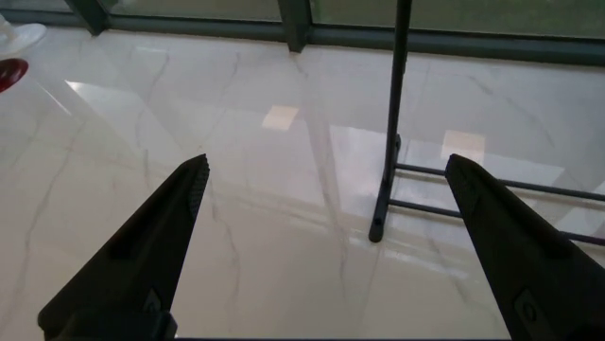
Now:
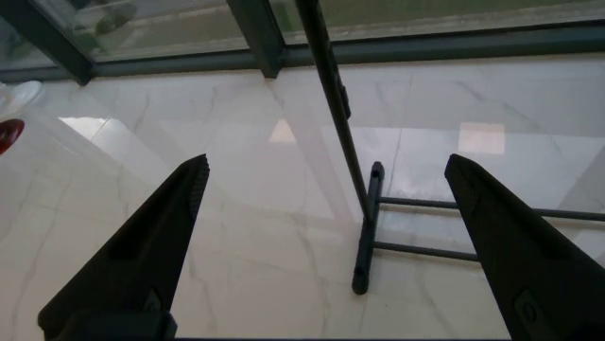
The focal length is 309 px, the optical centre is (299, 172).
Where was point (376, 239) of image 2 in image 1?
[392, 197]
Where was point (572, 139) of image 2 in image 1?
[562, 133]
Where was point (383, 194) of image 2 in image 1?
[399, 161]
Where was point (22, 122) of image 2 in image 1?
[25, 63]
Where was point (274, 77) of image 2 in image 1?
[299, 51]
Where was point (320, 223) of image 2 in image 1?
[341, 181]
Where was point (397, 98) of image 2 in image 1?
[414, 83]
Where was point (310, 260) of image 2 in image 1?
[330, 211]
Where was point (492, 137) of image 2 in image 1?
[496, 125]
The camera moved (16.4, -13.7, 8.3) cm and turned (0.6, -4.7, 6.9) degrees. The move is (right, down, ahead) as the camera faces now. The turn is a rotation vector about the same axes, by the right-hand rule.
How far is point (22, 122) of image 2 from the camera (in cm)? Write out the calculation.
Same point in image 1: (25, 63)
Lens distortion: small
Corrected for the turn = (25, 63) rotated by (-0.6, 4.7, -6.9) degrees = (58, 104)
Shift in x = 58 - 22 = 36 px
Pixels from centre = 58 - 299 = -241 px
Depth = (focal length × move right - pixels from centre × move ahead) / shift = (309 × 16.4 - (-241) × 8.3) / 36 = (5067.6 - (-2000.3)) / 36 = 7067.9 / 36 = 196.3 cm
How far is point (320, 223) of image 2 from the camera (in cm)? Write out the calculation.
Same point in image 1: (341, 181)
Lens distortion: small
Corrected for the turn = (341, 181) rotated by (-0.6, 4.7, -6.9) degrees = (368, 178)
Shift in x = 368 - 320 = 48 px
Pixels from centre = 368 - 299 = 69 px
Depth = (focal length × move right - pixels from centre × move ahead) / shift = (309 × 16.4 - 69 × 8.3) / 48 = (5067.6 - 572.7) / 48 = 4494.9 / 48 = 93.6 cm
